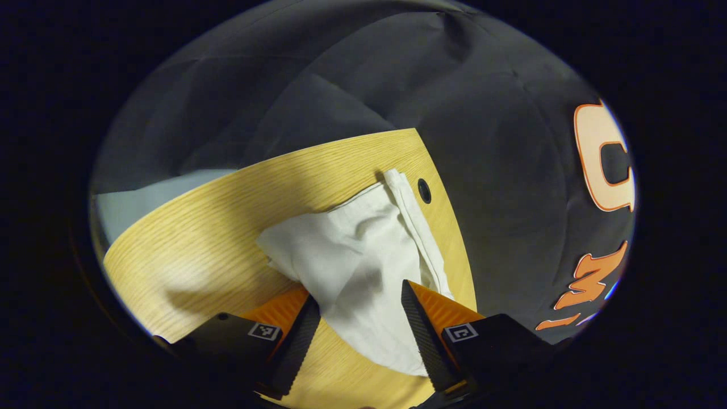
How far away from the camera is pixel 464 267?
532mm

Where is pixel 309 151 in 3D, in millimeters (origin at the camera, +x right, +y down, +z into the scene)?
(-65, -77, 204)

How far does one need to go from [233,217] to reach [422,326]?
167 millimetres

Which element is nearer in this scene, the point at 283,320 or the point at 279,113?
the point at 283,320

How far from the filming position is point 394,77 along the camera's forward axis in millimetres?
304

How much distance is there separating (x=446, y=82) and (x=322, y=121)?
1.069ft

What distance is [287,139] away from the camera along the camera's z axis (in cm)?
42.3

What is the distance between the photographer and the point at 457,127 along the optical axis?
370 millimetres

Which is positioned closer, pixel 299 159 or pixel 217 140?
pixel 299 159

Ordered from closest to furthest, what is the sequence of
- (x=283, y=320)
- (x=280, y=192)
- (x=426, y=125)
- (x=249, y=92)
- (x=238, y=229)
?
(x=283, y=320) < (x=238, y=229) < (x=280, y=192) < (x=249, y=92) < (x=426, y=125)

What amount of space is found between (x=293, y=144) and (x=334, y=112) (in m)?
0.147

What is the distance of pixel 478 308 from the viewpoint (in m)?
0.640

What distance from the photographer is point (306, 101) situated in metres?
0.345

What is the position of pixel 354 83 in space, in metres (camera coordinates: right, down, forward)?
(-0.018, -0.318, 0.320)

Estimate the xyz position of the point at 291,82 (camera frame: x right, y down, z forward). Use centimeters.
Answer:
(-16.1, -31.9, 29.1)

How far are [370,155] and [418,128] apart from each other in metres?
0.261

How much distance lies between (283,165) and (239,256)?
11.3cm

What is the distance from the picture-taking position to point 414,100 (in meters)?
0.362

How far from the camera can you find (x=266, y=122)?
37.4 cm

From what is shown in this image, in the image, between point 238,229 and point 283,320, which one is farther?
point 238,229

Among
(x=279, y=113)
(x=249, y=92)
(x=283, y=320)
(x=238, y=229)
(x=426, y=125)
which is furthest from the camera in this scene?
(x=426, y=125)

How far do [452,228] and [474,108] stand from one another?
388mm

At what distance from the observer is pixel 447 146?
1.388ft
